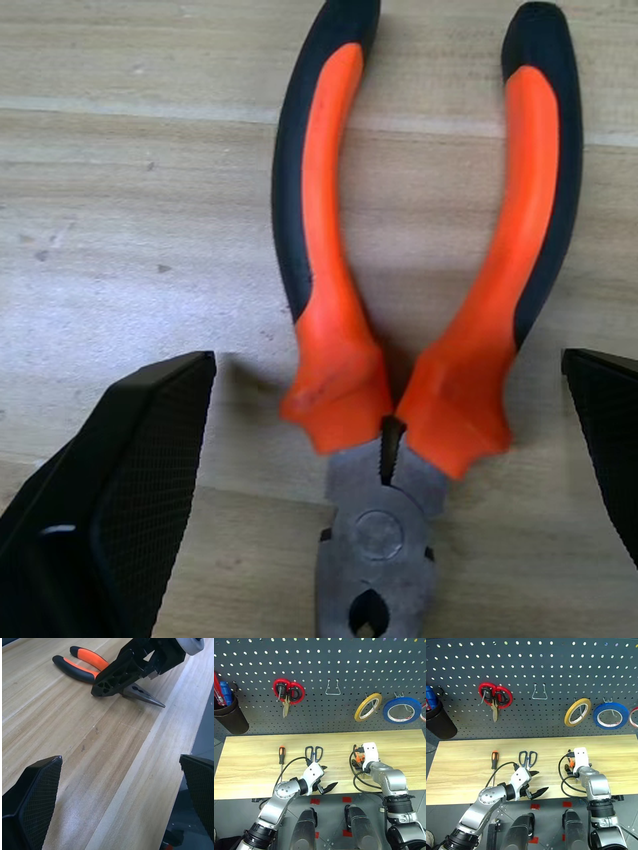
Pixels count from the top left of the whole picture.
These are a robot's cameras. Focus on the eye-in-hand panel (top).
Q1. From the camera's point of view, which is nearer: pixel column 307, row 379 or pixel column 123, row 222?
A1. pixel column 307, row 379

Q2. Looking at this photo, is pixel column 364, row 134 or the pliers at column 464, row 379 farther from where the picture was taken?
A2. pixel column 364, row 134

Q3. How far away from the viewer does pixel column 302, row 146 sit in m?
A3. 0.100 m

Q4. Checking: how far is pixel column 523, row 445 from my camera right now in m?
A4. 0.104 m

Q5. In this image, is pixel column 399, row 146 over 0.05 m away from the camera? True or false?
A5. true

